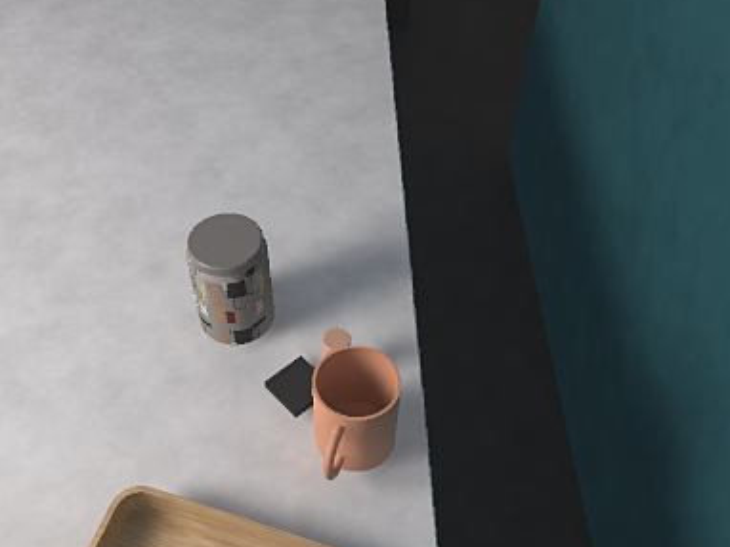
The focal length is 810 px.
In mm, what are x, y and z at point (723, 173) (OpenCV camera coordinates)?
(391, -109, 968)

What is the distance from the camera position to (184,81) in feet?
4.093

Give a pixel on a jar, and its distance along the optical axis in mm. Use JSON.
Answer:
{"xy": [230, 278], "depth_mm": 838}

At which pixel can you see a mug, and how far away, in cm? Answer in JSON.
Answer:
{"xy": [354, 394], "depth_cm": 87.0}

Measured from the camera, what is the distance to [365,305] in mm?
972

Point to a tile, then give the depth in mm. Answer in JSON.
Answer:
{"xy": [293, 387], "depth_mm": 883}

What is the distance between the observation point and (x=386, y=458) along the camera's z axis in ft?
2.759

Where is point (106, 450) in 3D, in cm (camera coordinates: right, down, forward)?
(-27.8, 19.0, 83.5)

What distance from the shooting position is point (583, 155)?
4.800 ft

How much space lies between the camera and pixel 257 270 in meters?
0.849

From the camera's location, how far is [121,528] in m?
0.776

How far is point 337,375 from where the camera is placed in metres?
0.833

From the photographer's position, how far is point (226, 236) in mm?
854

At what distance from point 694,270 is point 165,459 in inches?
26.22
